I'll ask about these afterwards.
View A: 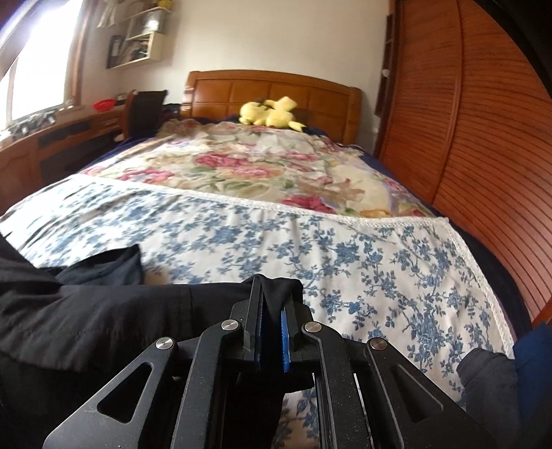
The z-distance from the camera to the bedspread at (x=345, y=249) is thirty-seven centimetres.
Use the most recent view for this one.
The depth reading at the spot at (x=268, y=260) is thirty-four centimetres.
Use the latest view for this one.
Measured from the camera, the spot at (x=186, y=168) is sixty-eight centimetres away.
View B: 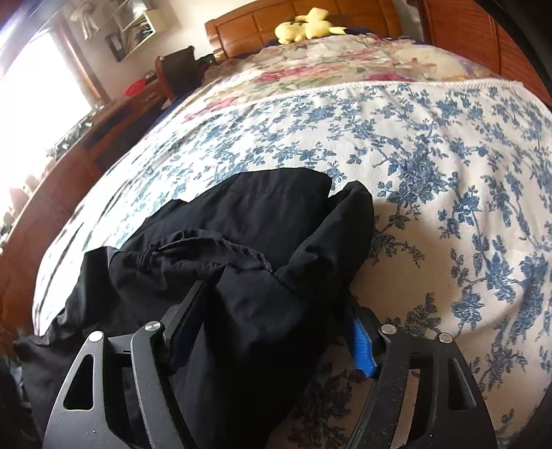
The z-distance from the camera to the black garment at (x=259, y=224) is fifteen centimetres.
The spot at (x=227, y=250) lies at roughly fourteen centimetres from the camera.
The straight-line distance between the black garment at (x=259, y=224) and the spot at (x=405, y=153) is eighteen centimetres.
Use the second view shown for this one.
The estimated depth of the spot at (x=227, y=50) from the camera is one hundred twenty-one centimetres.
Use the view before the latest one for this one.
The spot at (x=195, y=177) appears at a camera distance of sixty-three centimetres.
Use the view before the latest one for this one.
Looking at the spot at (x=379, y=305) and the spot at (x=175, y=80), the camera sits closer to the spot at (x=379, y=305).
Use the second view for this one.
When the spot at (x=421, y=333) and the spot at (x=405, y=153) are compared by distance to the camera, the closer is the spot at (x=421, y=333).
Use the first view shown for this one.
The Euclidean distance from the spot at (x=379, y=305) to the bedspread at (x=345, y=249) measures thirteen centimetres.
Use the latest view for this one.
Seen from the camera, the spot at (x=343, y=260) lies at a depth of eleven centimetres.
